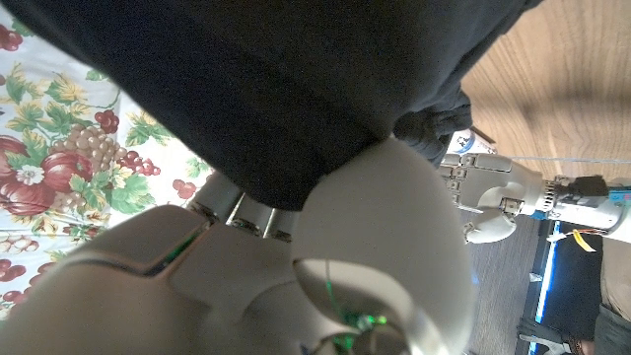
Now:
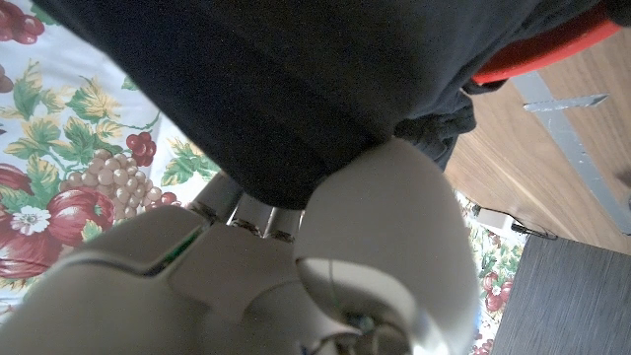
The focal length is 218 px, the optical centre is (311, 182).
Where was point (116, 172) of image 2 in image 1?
[90, 139]
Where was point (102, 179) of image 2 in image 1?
[79, 145]
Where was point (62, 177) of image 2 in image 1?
[49, 144]
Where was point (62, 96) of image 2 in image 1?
[41, 86]
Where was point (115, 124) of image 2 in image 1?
[84, 105]
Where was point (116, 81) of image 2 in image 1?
[81, 74]
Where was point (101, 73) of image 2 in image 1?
[68, 69]
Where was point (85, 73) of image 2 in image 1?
[56, 69]
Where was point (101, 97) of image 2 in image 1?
[70, 86]
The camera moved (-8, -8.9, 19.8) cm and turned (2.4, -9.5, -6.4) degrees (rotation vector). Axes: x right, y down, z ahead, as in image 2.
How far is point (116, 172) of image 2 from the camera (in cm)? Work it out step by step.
Match in image 1: (90, 139)
Lens distortion: small
Without the rotation = (90, 139) rotated by (-2.4, 9.5, 6.4) degrees = (159, 134)
Shift in x = 159 - 116 = 43 px
Pixels from centre = 159 - 311 = -152 px
Depth = (focal length * move right - pixels from centre * move ahead) / shift = (218 * (-8) - (-152) * 19.8) / 43 = (-1744 - (-3009.6)) / 43 = 1265.6 / 43 = 29.4 cm
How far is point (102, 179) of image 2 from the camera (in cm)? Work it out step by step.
Match in image 1: (79, 145)
Lens distortion: small
Without the rotation = (79, 145) rotated by (-2.4, 9.5, 6.4) degrees = (150, 139)
Shift in x = 150 - 102 = 48 px
Pixels from centre = 150 - 311 = -161 px
Depth = (focal length * move right - pixels from centre * move ahead) / shift = (218 * (-8) - (-161) * 19.8) / 48 = (-1744 - (-3187.8)) / 48 = 1443.8 / 48 = 30.1 cm
